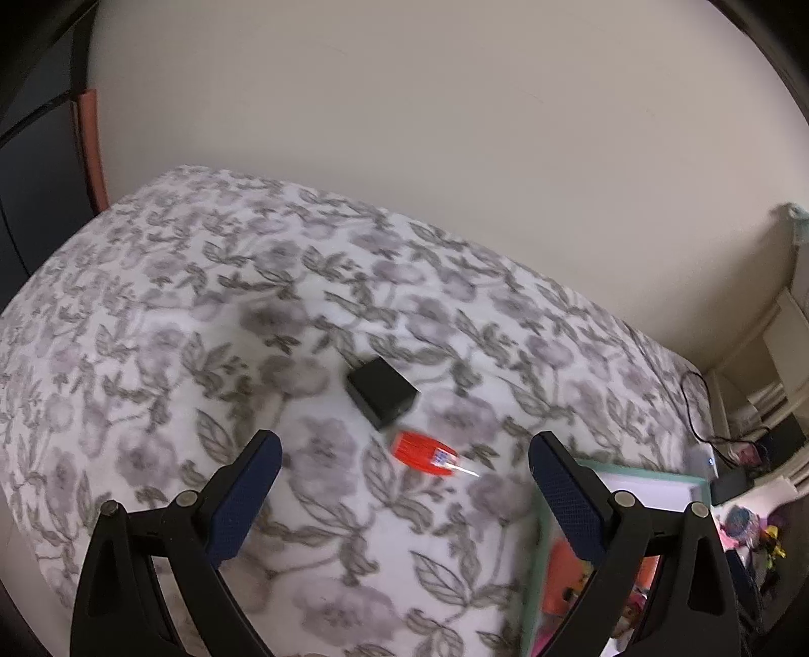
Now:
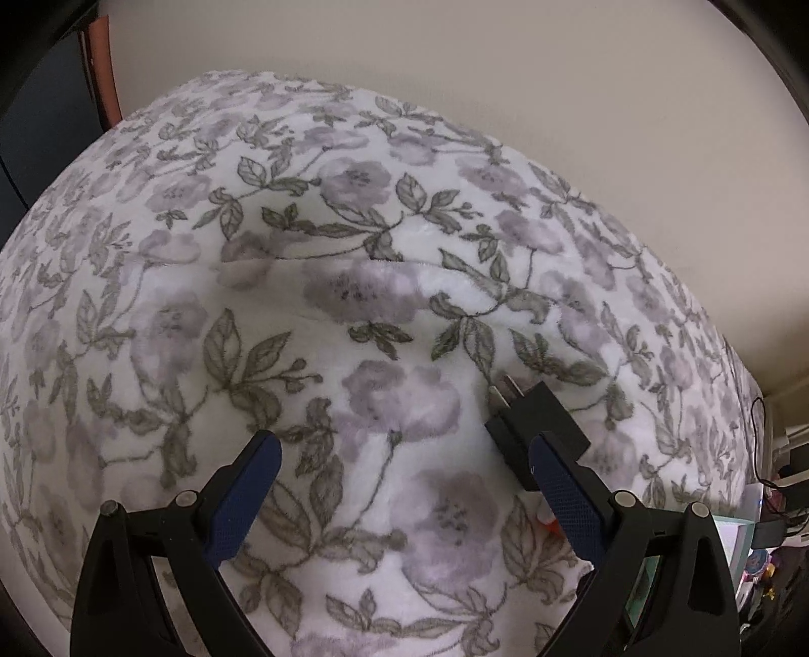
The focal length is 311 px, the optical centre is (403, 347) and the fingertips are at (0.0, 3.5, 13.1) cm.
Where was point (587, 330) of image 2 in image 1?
[433, 328]
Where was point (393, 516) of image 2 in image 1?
[283, 444]
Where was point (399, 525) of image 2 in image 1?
[287, 450]
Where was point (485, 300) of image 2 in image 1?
[350, 317]
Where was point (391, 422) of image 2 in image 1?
[284, 388]
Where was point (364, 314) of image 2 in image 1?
[273, 331]
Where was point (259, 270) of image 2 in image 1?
[215, 310]
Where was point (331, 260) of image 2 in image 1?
[256, 302]
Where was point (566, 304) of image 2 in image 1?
[417, 314]
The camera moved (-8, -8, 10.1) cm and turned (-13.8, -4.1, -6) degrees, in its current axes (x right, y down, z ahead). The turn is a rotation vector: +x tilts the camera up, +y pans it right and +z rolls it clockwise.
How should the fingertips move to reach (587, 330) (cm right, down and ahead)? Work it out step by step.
Same point in image 1: (433, 328)
Lens distortion: too large to triangulate
Depth by eye: about 20.8 cm
Right of the camera: about 14.1 cm
Down from the camera: about -1.3 cm
From the fingertips = (right, down, depth) - fingertips = (14.1, -1.3, 20.8) - (0.0, 3.5, 13.1) = (14.1, -4.8, 7.7) cm
Is that point where the fingertips would close? no
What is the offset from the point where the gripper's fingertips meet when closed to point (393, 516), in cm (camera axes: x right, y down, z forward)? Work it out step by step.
Same point in image 1: (283, 444)
Lens distortion: noticeable, but triangulation still works here
With the camera's turn undone = (283, 444) rotated by (13.8, 4.1, 6) degrees = (307, 354)
Shift in y = 354 - 516 = -162 px
Pixels from centre = 354 - 347 = 7 px
Depth = (focal length * move down - pixels from centre * move ahead) / shift = (311 * (-8) - 7 * 10.1) / (-162) = (-2488 - 70.7) / (-162) = -2558.7 / (-162) = 15.8 cm
Right of the camera: about -0.6 cm
Down from the camera: about 9.6 cm
From the fingertips = (right, down, depth) - fingertips = (-0.6, 9.6, 15.8) - (0.0, 3.5, 13.1) = (-0.6, 6.1, 2.7) cm
Is that point where the fingertips would close? no
